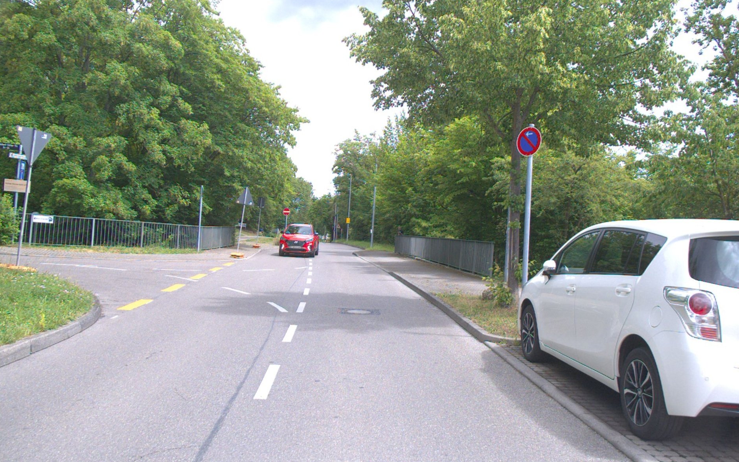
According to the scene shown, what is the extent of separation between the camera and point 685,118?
408 inches

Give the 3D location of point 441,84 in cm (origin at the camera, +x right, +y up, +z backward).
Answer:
(158, 305, -1382)

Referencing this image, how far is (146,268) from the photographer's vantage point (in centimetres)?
1924

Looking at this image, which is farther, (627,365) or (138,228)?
(138,228)

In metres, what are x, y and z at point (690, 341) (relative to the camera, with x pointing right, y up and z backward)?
(2.19, -0.72, -4.32)

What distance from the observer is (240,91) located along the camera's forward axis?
35.6 m

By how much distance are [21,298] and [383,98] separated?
7350 millimetres

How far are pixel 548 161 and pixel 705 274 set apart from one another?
1447 centimetres

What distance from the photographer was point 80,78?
85.0 ft

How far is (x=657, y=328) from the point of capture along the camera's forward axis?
4.66m

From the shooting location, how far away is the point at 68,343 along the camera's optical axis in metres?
8.11

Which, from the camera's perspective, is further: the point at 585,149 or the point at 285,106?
the point at 285,106

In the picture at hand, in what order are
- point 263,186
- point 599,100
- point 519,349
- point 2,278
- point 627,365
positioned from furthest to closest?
point 263,186 > point 599,100 > point 2,278 > point 519,349 > point 627,365

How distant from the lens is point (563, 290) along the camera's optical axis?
661cm

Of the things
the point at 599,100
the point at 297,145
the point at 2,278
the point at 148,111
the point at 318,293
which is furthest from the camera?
the point at 297,145

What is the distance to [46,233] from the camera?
28412 mm

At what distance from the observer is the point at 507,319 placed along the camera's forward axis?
10.1m

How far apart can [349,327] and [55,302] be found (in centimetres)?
437

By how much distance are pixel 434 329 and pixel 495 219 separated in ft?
49.1

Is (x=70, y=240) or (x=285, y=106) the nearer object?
(x=70, y=240)

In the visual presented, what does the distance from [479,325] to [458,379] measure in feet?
10.2

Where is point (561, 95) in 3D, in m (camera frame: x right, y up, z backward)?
(3.00, 2.01, -9.89)

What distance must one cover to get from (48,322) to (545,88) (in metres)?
8.61
